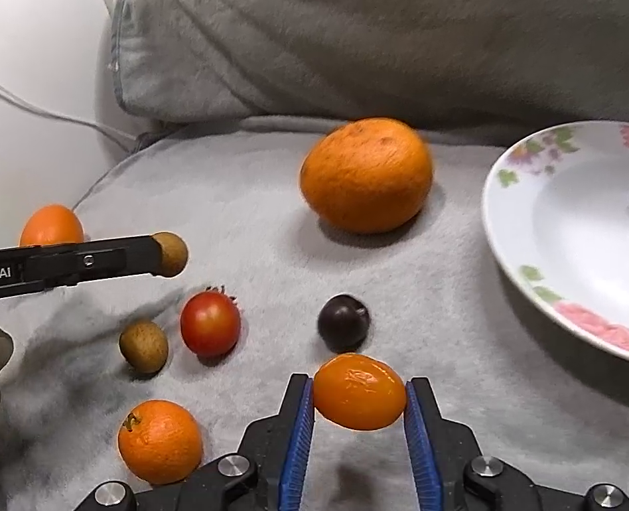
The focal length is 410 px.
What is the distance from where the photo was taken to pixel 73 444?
0.180m

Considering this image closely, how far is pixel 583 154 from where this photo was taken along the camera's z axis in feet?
0.657

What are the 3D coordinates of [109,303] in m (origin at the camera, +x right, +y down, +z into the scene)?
(-0.147, 0.032, 0.264)

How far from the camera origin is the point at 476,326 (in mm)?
168

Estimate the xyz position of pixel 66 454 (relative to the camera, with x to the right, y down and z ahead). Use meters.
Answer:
(-0.141, 0.106, 0.176)

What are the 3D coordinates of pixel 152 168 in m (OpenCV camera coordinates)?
(-0.179, -0.097, 0.419)

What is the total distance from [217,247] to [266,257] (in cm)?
4.3

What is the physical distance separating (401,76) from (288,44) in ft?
0.321

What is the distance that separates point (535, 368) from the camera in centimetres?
14.3

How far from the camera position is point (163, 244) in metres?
0.203

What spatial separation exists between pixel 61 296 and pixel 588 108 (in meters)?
0.413

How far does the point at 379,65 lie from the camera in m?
0.272

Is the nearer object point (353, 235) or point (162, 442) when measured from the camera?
point (162, 442)

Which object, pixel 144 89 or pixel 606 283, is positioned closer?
pixel 606 283

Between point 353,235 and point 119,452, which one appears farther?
point 353,235

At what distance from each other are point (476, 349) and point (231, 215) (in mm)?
199

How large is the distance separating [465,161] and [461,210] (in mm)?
55

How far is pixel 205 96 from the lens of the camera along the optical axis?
404 millimetres

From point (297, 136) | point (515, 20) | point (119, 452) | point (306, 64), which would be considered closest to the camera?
point (119, 452)

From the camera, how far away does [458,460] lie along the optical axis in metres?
0.076

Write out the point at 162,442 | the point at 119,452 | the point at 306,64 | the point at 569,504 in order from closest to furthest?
the point at 569,504 → the point at 162,442 → the point at 119,452 → the point at 306,64

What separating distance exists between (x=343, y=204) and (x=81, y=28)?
432 mm

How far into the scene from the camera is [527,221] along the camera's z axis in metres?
0.179
